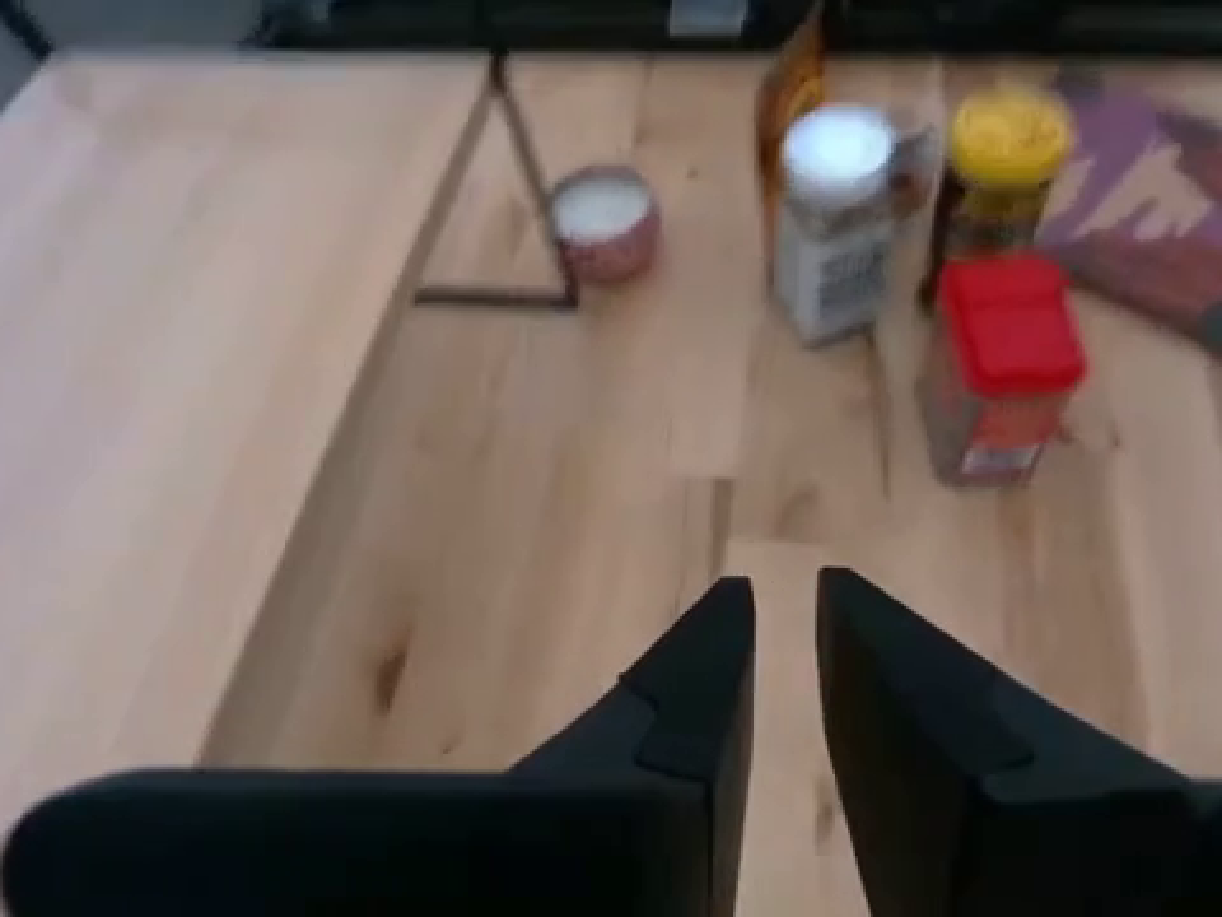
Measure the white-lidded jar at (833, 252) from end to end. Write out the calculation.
Real size ~ 10.7 cm
Opposite edges: (828, 338), (843, 105)
Apparent size = sqrt((843 - 828)**2 + (338 - 105)**2) = 233 px
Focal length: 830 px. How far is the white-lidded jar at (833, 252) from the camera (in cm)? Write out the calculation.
Distance from the camera = focal length * real size / apparent size = 830 * 10.7 / 233 = 38.1 cm
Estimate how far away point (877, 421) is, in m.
0.40
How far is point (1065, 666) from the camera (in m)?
0.33
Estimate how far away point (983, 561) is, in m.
0.36
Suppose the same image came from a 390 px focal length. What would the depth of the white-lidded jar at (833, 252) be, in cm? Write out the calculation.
Distance from the camera = focal length * real size / apparent size = 390 * 10.7 / 233 = 17.9 cm
